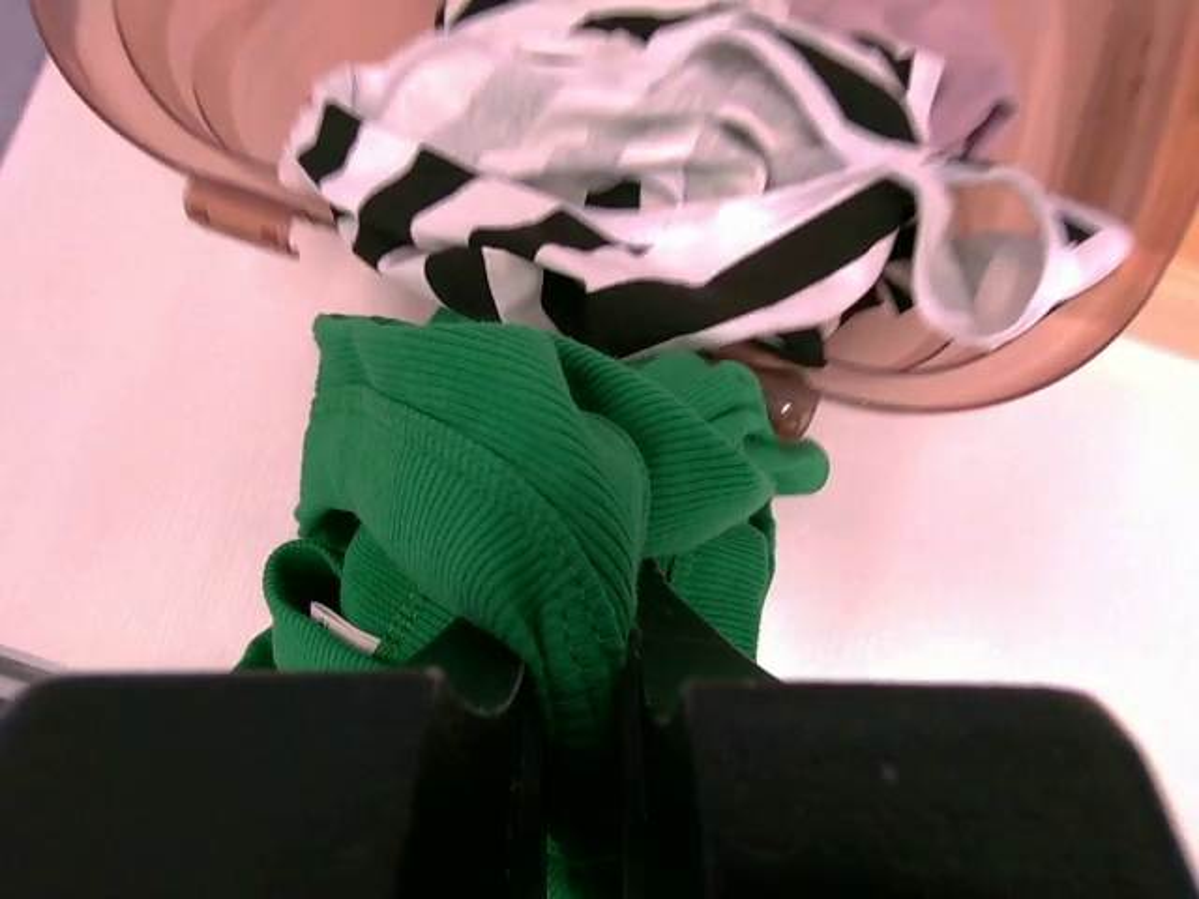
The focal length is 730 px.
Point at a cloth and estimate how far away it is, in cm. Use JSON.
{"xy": [759, 154], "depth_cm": 23.6}
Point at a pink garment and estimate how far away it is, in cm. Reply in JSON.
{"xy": [976, 94], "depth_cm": 30.6}
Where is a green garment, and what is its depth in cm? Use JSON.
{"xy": [497, 469], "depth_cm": 9.0}
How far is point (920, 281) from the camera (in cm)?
24.8
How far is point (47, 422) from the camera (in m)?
0.34
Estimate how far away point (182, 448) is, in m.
0.34
